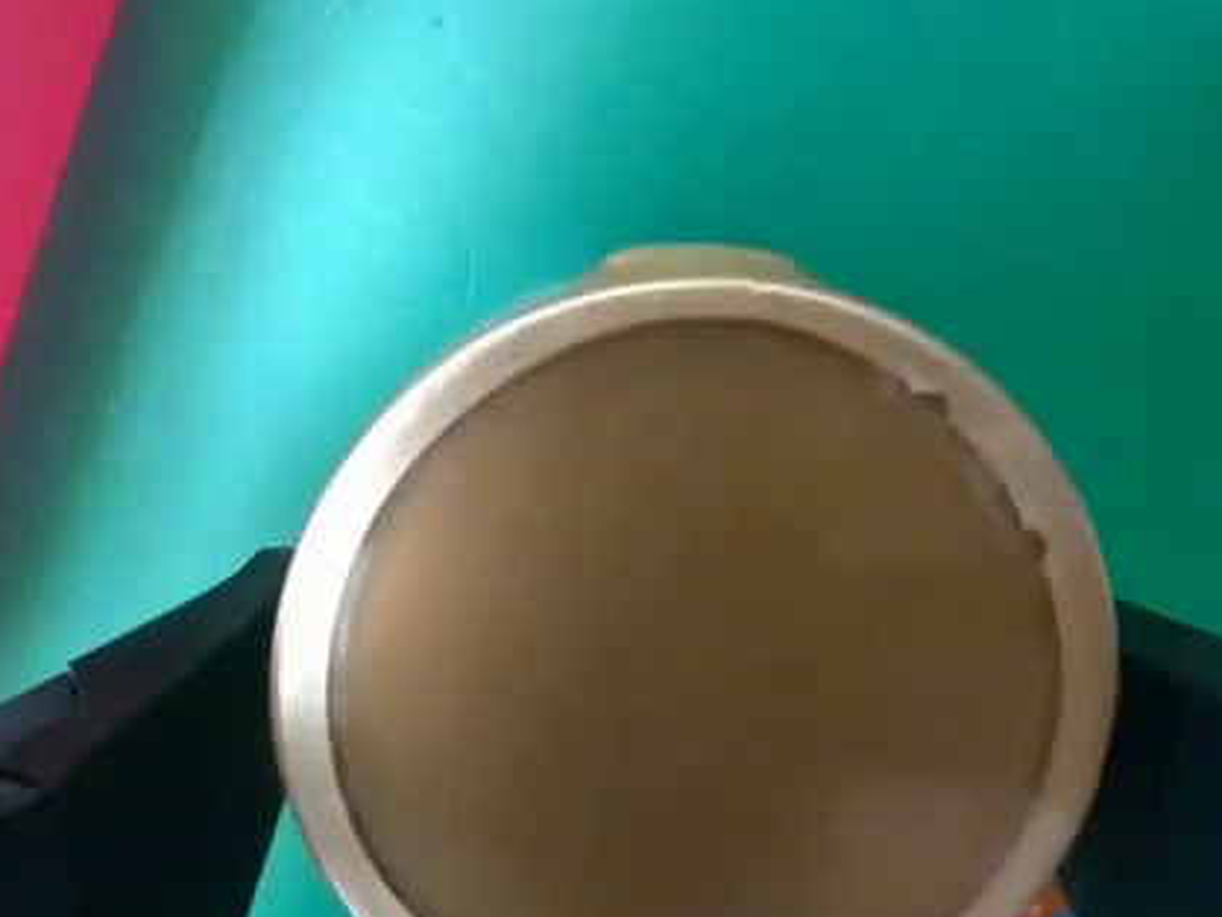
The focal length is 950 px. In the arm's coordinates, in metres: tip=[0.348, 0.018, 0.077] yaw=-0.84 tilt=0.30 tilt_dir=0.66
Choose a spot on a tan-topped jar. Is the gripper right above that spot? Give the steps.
Tan-topped jar: at (695, 631)
Going straight down, the gripper lands at: (632, 599)
Gap right in the image ≈ 0.001 m
Gap up in the image ≈ 0.006 m (measured in the arm's xy plane; from this camera angle, the point appears below the landing spot)
Image right, in the arm's axes = (cos(yaw), sin(yaw)) = (cos(-0.84), sin(-0.84)) = (0.667, -0.745)
Image up, in the arm's axes = (-sin(yaw), cos(yaw)) = (0.745, 0.667)
Move = gap right × image right + gap up × image up = 0.001 × (0.667, -0.745) + 0.006 × (0.745, 0.667) = (0.005, 0.003) m
New position = tip + move = (0.348, 0.018) + (0.005, 0.003) = (0.353, 0.021) m
Length of the move = √(0.005² + 0.003²) = 0.006 m
Lined up (within 0.02 m)? 0.006 < 0.02, so yes
